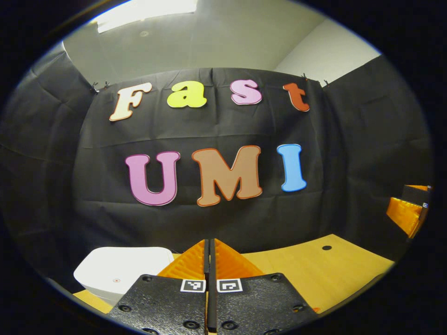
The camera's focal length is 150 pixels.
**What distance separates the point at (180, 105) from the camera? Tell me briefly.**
Close to 721mm.

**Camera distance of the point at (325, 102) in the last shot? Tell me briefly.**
The point at (325, 102) in the last shot sits about 722mm away.

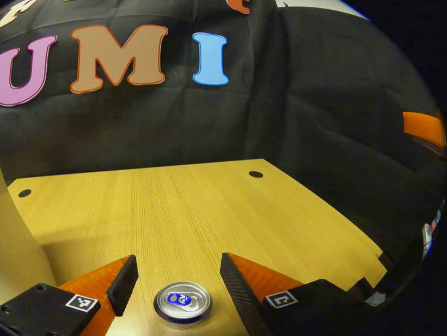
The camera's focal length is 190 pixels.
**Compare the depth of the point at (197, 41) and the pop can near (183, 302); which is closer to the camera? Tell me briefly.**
The closer one is the pop can near (183, 302).

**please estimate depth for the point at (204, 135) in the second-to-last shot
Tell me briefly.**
707mm, roughly.

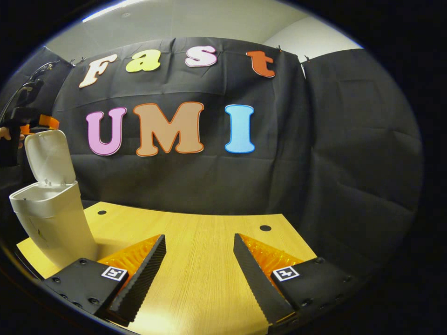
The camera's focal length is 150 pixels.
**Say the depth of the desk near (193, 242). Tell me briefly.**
Its depth is about 462mm.

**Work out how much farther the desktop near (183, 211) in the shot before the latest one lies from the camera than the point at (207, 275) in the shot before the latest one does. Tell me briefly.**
The gap is 146mm.

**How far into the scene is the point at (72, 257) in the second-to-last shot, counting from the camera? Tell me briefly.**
Close to 192mm.

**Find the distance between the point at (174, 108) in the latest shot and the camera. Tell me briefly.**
The point at (174, 108) in the latest shot sits about 698mm away.

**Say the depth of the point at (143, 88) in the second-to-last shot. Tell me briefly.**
Depth: 521mm.

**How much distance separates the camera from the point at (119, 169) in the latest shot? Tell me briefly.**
About 687mm from the camera.

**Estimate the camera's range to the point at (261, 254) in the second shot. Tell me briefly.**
Around 297mm.

